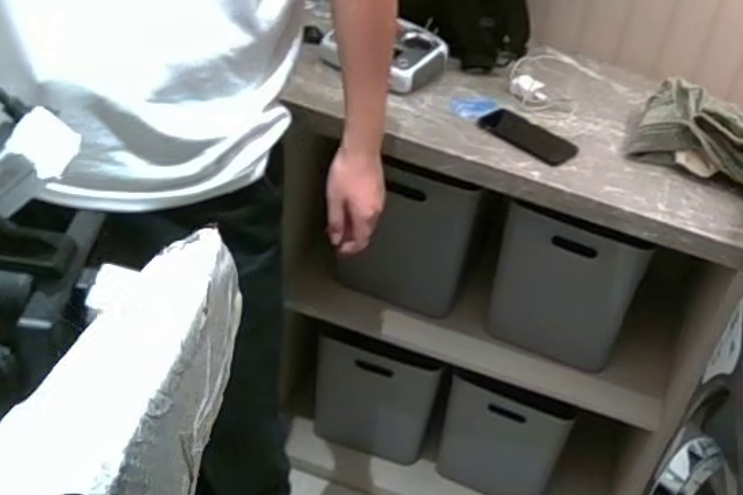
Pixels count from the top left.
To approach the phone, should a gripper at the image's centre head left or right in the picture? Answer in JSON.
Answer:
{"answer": "right"}
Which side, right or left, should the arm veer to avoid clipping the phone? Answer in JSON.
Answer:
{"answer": "left"}
